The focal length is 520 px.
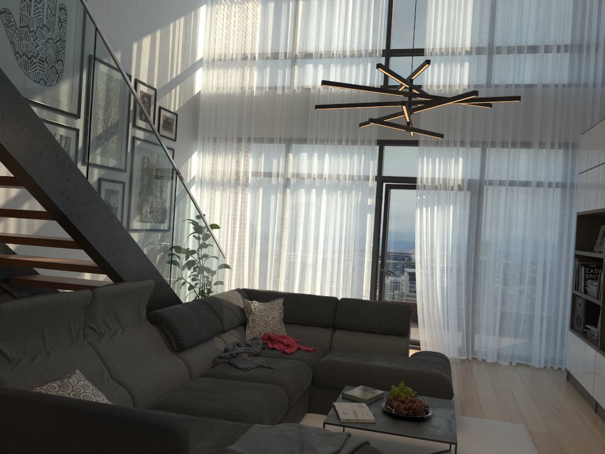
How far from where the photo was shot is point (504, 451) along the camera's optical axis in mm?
3411

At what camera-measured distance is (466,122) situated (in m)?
5.88

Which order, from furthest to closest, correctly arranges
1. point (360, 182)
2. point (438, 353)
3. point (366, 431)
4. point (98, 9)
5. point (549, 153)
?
point (360, 182) > point (549, 153) > point (98, 9) > point (438, 353) > point (366, 431)

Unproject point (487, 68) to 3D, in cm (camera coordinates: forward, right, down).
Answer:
(593, 210, -179)

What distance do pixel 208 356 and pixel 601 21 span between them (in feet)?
17.3

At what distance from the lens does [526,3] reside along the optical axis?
228 inches

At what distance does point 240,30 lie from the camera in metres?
6.57

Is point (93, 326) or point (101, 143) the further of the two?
point (101, 143)

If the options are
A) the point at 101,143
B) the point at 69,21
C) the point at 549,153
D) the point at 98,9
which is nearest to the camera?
the point at 69,21

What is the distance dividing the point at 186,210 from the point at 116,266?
3.47ft

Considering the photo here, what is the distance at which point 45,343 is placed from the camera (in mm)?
2588

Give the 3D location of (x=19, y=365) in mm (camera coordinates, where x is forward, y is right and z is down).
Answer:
(2377, -1283, 629)

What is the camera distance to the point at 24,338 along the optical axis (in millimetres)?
2467

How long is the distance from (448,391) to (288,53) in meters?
4.49

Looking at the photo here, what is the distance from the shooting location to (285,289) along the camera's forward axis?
20.9ft

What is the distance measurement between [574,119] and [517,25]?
1214 millimetres

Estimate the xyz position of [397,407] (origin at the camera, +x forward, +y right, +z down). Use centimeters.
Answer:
(297, 54, 102)

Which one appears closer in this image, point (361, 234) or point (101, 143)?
point (101, 143)

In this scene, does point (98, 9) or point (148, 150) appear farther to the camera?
point (98, 9)

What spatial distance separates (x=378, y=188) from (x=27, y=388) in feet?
15.5

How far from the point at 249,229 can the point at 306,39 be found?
2468 mm

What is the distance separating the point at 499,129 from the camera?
5.79 meters

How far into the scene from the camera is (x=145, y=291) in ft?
11.1
